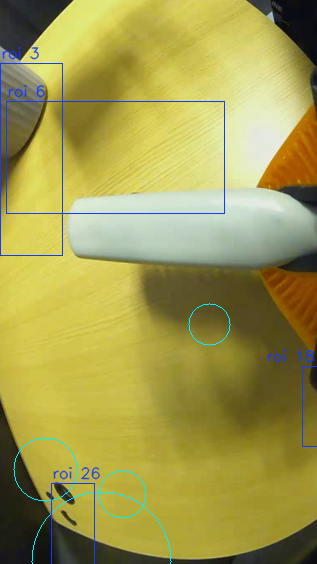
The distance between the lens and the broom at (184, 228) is 11.5 centimeters.
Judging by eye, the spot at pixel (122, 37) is 25.2 centimeters from the camera.
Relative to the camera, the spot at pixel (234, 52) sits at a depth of 19.1 centimeters.
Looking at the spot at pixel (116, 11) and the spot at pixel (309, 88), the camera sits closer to the spot at pixel (309, 88).
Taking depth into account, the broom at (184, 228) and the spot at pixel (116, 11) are 44.3 centimeters apart.
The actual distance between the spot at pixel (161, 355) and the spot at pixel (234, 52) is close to 32.5 centimeters.
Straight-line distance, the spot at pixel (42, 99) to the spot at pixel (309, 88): 42.8 centimeters.
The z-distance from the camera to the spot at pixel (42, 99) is 30.9 centimeters.
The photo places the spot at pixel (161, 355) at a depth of 24.3 centimeters.
